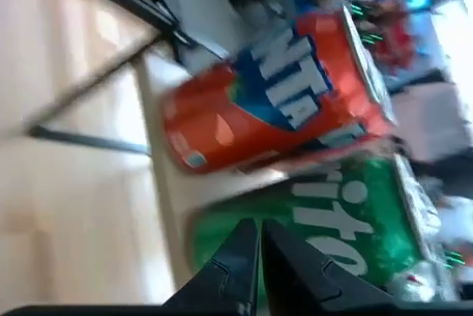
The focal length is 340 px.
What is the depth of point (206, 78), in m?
0.192
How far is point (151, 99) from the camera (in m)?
0.212
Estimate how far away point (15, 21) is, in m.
0.309
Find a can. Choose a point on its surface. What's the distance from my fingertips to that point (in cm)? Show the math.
Where the fingertips would meet: at (266, 235), depth ≈ 10.9 cm
Can: at (294, 96), depth ≈ 16.9 cm
Ahead = object depth - fingertip depth = 16.9 - 10.9 = 6.0 cm
Right of the fingertips ≈ 2.0 cm
Down from the fingertips ≈ -6.0 cm
Total distance = sqrt(ahead^2 + right^2 + down^2) = sqrt(6.0^2 + 2.0^2 + (-6.0)^2) = 8.7 cm
